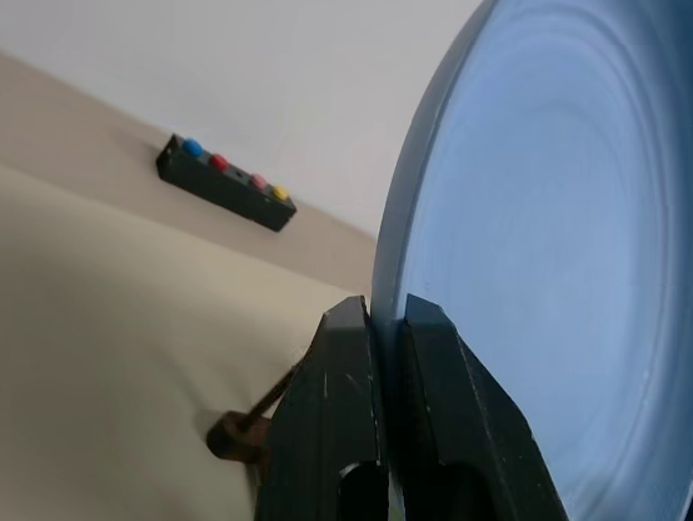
The spot at <608, 232> and the spot at <617, 317>: distance? Measure in cm.
They're about 3.8 centimeters apart.
Camera-to-spot at <621, 413> range? Measure in cm.
I'd estimate 20.2 centimeters.
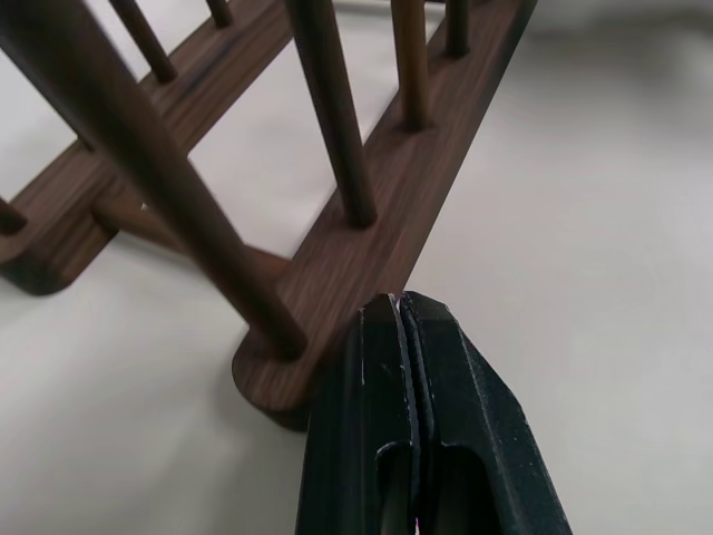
The spot at <305, 37> and the spot at <364, 363>: distance? Measure in cm.
They're about 6.0 centimeters apart.
Camera-to-spot at <408, 498> range? Measure in cm.
I'd estimate 6.0 centimeters.
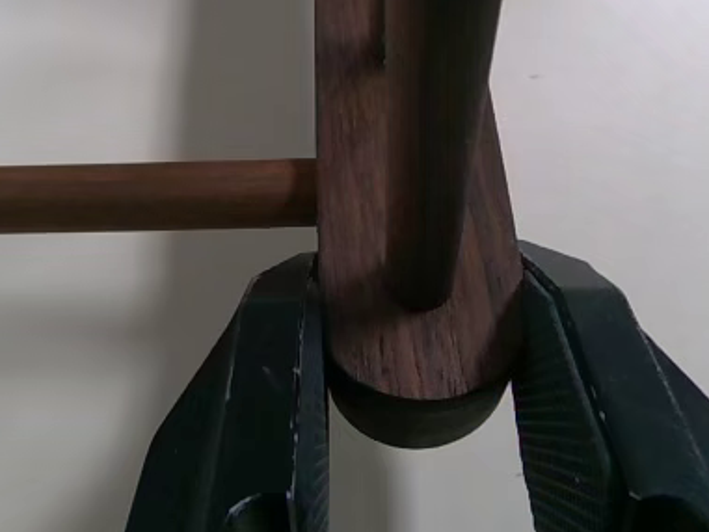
The spot at <175, 226> and the spot at <108, 443>: distance? Measure in cm.
They're about 4.5 centimeters apart.
Camera-to-spot at <19, 343> range? Measure in cm.
I'd estimate 13.6 centimeters.
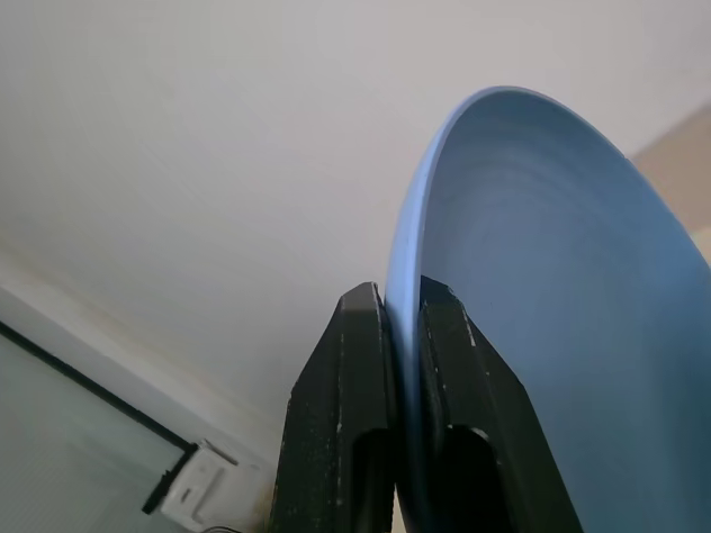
The spot at <349, 303> and the spot at <320, 349>: distance? Measure in cm.
They're about 1.0 centimeters apart.
Camera-to-spot at <209, 92> range? Measure in cm.
I'd estimate 75.4 centimeters.
